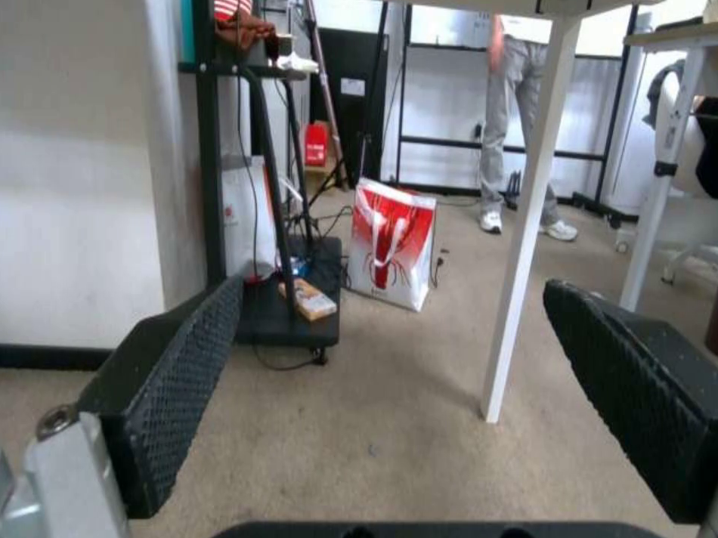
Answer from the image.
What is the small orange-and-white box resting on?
It is resting on the black base of the rolling stand.

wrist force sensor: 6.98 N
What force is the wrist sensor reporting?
The wrist sensor is reporting 6.98 N.

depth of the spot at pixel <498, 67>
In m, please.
Roughly 2.02 m

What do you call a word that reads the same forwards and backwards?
A palindrome

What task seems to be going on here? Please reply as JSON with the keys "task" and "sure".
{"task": "unclear, the open gripper is facing a shopping bag and may be approaching it", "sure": false}

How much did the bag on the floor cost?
Can't tell from the photo.

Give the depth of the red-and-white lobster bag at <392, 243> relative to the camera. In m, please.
Roughly 1.27 m

